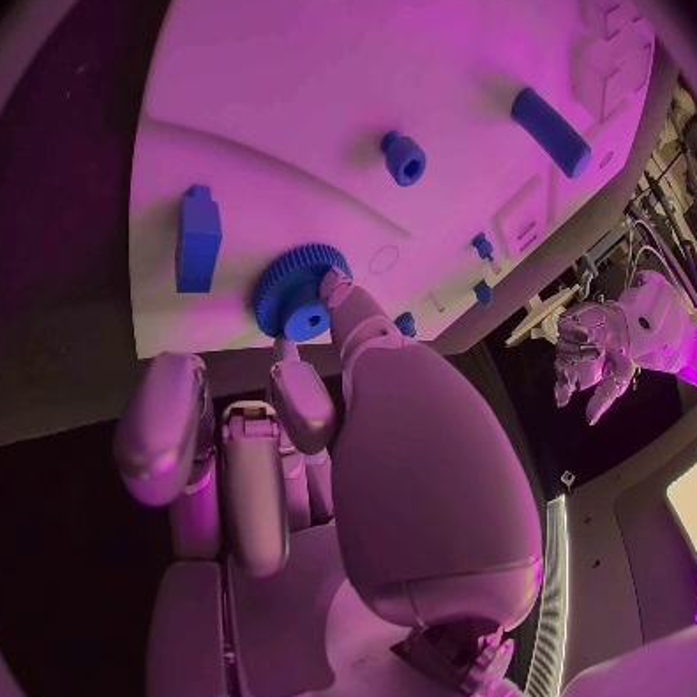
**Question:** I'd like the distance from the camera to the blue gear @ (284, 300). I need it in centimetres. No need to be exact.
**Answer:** about 12 cm

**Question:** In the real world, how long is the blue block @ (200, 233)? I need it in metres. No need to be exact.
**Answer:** about 0.03 m

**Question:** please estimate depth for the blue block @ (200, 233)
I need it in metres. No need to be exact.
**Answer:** about 0.06 m

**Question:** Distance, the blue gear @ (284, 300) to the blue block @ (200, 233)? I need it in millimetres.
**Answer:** about 64 mm

